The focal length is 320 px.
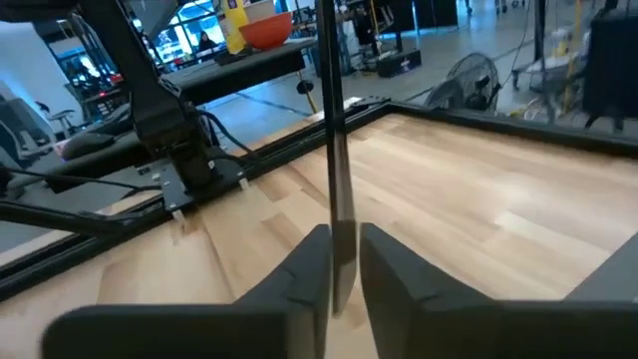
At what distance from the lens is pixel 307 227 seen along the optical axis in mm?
373

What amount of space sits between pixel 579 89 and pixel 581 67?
170 mm

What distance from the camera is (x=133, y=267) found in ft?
1.311

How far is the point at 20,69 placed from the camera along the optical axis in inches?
149.85

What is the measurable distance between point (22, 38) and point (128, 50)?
488.5 cm

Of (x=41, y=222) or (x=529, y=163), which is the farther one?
(x=41, y=222)

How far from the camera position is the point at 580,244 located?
0.251 meters

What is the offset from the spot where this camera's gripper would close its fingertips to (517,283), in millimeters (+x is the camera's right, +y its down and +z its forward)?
(139, 57, 128)

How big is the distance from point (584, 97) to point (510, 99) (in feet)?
1.749

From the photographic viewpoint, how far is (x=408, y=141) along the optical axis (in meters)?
0.491

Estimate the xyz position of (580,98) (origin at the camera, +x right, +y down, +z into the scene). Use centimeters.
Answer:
(176.3, -55.9, 213.2)

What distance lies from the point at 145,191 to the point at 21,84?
15.473ft

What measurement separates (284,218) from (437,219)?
179mm

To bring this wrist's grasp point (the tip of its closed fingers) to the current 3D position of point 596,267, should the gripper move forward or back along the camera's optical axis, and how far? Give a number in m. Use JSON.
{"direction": "forward", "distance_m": 0.121}

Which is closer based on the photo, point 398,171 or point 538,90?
point 398,171

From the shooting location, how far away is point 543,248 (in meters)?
0.257

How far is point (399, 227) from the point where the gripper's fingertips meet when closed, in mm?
233

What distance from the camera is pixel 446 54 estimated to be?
13.495ft

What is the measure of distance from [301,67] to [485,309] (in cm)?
86.1

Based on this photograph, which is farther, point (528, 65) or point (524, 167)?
point (528, 65)

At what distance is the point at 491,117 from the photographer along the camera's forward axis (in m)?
0.446

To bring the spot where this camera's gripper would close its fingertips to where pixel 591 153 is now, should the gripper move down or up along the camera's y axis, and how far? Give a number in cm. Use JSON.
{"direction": "up", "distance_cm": 5.0}

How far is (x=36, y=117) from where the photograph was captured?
3870mm

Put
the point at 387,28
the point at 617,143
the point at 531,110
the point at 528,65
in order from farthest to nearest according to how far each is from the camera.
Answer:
the point at 387,28 > the point at 528,65 > the point at 531,110 > the point at 617,143

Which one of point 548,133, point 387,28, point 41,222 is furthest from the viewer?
point 387,28

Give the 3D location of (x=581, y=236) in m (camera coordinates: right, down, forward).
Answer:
(0.213, 0.044, 0.257)

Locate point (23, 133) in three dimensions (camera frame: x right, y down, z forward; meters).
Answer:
(-3.450, -0.578, 3.780)
